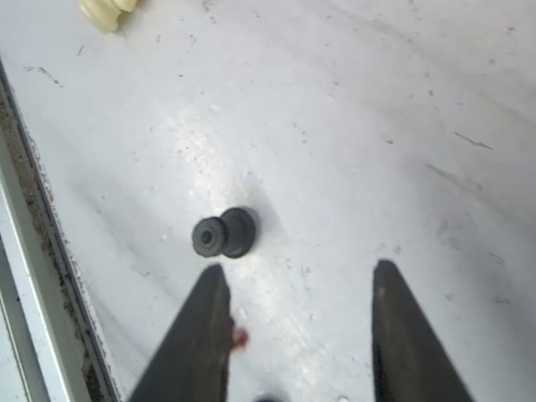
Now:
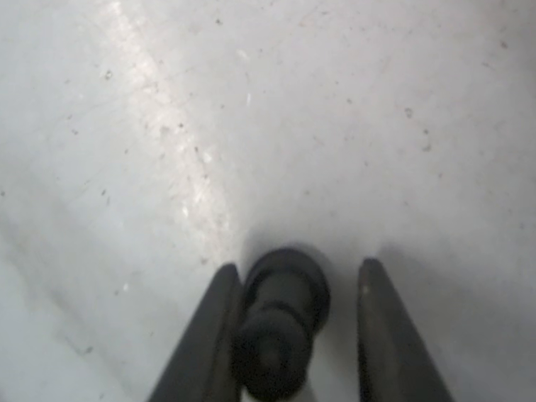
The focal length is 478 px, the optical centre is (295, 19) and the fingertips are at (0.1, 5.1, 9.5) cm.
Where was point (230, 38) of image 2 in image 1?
[208, 100]
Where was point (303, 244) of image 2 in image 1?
[249, 200]
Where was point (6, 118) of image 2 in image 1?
[103, 158]
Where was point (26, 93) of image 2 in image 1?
[112, 143]
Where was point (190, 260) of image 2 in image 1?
[195, 217]
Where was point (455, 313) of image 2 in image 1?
[324, 224]
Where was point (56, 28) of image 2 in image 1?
[125, 108]
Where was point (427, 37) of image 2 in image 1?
[300, 85]
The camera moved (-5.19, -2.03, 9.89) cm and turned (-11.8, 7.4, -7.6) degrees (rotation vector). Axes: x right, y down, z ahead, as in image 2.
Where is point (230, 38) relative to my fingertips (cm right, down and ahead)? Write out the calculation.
Match in image 1: (208, 100)
Lens distortion: small
Corrected for the turn = (208, 100) rotated by (11.8, -7.4, 7.6) degrees = (140, -15)
Disparity in x = 140 - 230 = -90 px
Pixels from centre = 140 - 295 = -155 px
Depth = (focal length × move right - pixels from centre × move ahead) / disparity = (478 × (-5.19) - (-155) × 9.89) / (-90) = (-2480.82 - (-1532.95)) / (-90) = -947.87 / (-90) = 10.5 cm
Right of the camera = (x - centre x) × depth / focal length = (230 - 295) × 10.5 / 478 = -1.4 cm
Down from the camera = (y - centre y) × depth / focal length = (38 - 19) × 10.5 / 478 = 0.4 cm
From the fingertips = (right, down, depth) - fingertips = (-1.4, 0.4, 10.5) - (0.1, 5.1, 9.5) = (-1.5, -4.7, 1.0) cm
Between the fingers? no
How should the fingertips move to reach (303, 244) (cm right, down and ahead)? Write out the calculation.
Match in image 1: (249, 200)
Lens distortion: small
Corrected for the turn = (249, 200) rotated by (11.8, -7.4, 7.6) degrees = (173, 86)
Disparity in y = 86 - 244 = -158 px
Pixels from centre = 86 - 19 = 67 px
Depth = (focal length × move down - pixels from centre × move ahead) / disparity = (478 × (-2.03) - 67 × 9.89) / (-158) = (-970.34 - 662.63) / (-158) = -1632.97 / (-158) = 10.3 cm
Right of the camera ≈ 0.2 cm
Down from the camera ≈ 4.5 cm
From the fingertips = (right, down, depth) - fingertips = (0.2, 4.5, 10.3) - (0.1, 5.1, 9.5) = (0.1, -0.6, 0.8) cm
Between the fingers? maybe
